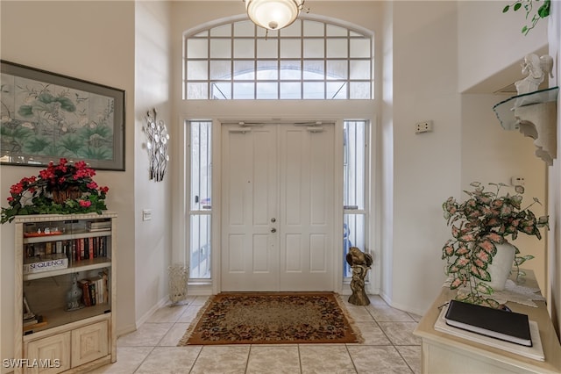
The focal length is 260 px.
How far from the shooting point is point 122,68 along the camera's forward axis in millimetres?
2570

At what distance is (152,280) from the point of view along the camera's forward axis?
299 cm

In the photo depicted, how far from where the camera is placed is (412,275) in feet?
9.95

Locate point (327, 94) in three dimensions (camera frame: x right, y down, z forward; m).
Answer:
(0.65, -1.27, 3.59)

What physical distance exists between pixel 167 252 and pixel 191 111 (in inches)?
74.3

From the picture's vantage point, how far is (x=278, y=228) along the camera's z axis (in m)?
3.59

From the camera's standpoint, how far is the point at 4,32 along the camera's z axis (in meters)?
2.00

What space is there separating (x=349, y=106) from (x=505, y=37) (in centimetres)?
164

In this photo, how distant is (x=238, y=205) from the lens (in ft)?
11.8

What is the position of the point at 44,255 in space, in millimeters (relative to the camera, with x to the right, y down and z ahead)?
(-1776, 511, 1963)

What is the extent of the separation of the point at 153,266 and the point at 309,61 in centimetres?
331

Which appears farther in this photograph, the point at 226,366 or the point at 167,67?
the point at 167,67

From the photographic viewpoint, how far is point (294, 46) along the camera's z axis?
3.63 m

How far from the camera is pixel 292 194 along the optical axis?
11.8 feet

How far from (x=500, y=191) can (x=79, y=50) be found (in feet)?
14.2

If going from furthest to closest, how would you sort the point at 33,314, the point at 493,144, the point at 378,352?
the point at 493,144
the point at 378,352
the point at 33,314

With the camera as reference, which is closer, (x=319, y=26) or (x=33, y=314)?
(x=33, y=314)

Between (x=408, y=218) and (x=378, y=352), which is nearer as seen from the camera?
(x=378, y=352)

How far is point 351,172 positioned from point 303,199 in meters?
0.77

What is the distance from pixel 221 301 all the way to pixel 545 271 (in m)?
3.59

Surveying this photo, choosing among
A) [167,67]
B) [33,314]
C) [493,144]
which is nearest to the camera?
[33,314]

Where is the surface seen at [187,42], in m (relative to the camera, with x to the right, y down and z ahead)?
(-1.30, -2.01, 3.64)

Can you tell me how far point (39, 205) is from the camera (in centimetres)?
192
